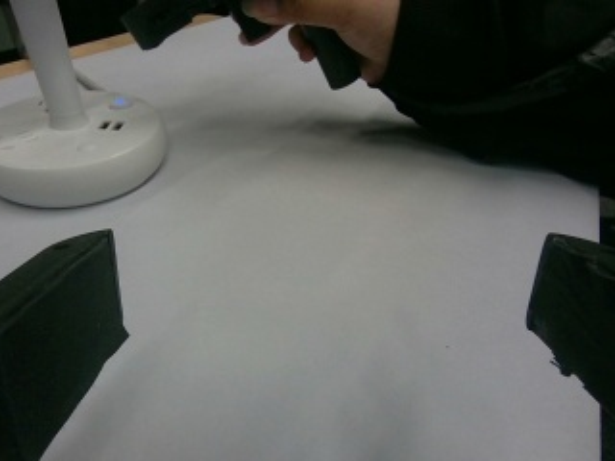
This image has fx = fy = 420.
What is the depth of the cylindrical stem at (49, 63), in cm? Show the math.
Actual size ~ 1.9 cm
Edges: (36, 67), (69, 58)
Size in the image = sqrt((69 - 36)**2 + (67 - 58)**2) = 34 px
Depth = focal length * actual size / size in the image = 420 * 1.9 / 34 = 23.5 cm
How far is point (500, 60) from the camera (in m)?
0.256
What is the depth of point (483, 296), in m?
0.211
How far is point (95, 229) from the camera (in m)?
0.233
